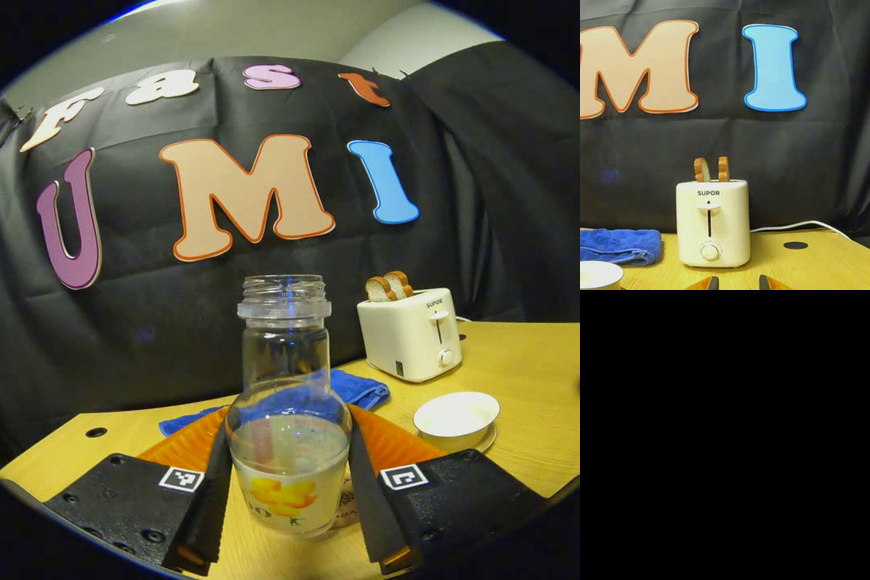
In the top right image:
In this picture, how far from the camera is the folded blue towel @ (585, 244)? ~42.7 cm
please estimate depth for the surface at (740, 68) ~68.5 cm
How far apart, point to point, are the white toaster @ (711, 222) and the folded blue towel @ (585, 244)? ~28.5 cm
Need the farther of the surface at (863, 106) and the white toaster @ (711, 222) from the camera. the surface at (863, 106)
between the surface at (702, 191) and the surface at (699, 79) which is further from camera the surface at (699, 79)
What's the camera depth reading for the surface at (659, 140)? ~65.5 cm
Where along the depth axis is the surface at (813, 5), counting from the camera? ~73.0 cm
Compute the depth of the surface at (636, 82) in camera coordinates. ~64.9 cm
